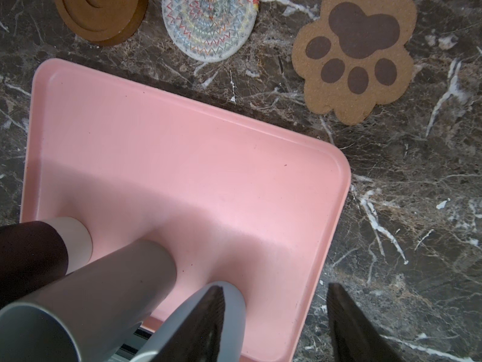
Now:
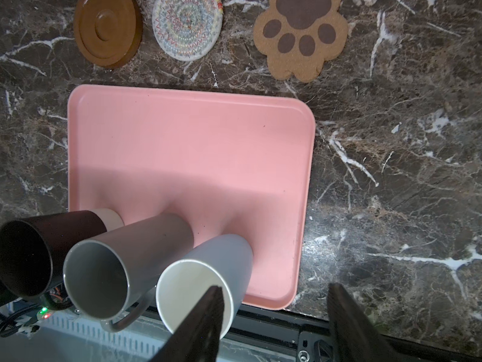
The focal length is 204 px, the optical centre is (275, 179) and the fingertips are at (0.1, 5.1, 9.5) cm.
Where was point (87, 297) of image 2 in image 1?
out of view
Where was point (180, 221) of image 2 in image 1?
[164, 254]
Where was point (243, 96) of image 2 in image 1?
[265, 124]
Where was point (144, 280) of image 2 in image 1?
[106, 351]
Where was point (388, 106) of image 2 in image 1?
[439, 176]
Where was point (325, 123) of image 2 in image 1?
[361, 178]
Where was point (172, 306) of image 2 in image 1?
out of view
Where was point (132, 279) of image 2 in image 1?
[85, 352]
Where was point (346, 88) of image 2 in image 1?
[394, 142]
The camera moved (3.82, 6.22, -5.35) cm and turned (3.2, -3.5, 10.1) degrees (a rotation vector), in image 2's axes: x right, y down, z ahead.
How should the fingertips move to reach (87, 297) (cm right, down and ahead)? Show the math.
Same point in image 1: out of view, so can't triangulate
Depth ~ 22.1 cm
Right of the camera ~ -20.4 cm
Down from the camera ~ 11.9 cm
Offset = (right, down, depth) - fingertips = (-20.4, 11.9, 22.1) - (0.1, 5.1, 9.5) = (-20.5, 6.8, 12.6) cm
Is that point where the fingertips would close? no
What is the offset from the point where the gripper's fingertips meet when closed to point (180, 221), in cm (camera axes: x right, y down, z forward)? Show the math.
Same point in image 1: (164, 254)
Lens distortion: small
With the camera's turn undone = (164, 254) rotated by (-3.2, 3.5, -10.1) degrees = (193, 282)
Shift in y = 282 - 221 = 61 px
Pixels from centre = 282 - 179 = 103 px
Depth = (focal length * move down - pixels from centre * move ahead) / shift = (204 * 6.22 - 103 * (-5.35)) / 61 = (1268.88 - (-551.05)) / 61 = 1819.93 / 61 = 29.8 cm
Right of the camera ~ -13.8 cm
Down from the camera ~ 5.6 cm
Offset = (right, down, depth) - fingertips = (-13.8, 5.6, 29.8) - (0.1, 5.1, 9.5) = (-13.9, 0.5, 20.3) cm
Is that point where the fingertips would close? no
